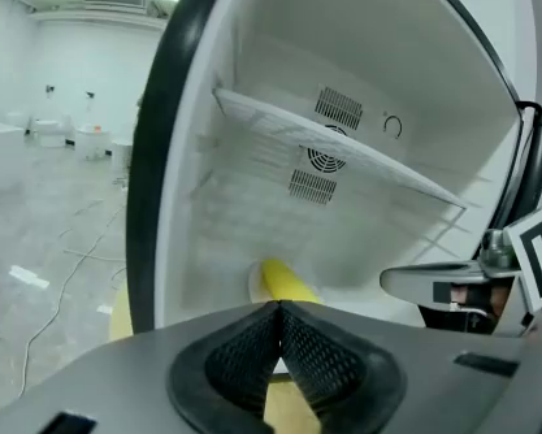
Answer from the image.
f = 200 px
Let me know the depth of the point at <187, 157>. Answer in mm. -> I'd say 111 millimetres.
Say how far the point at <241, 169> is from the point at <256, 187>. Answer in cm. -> About 4.1 centimetres apart.
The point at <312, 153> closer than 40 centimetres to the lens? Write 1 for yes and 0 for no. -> 1
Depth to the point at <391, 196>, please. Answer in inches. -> Somewhere near 14.6 inches.
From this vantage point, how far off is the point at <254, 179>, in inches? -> About 12.7 inches from the camera.
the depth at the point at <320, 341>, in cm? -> 7.6 centimetres or so.
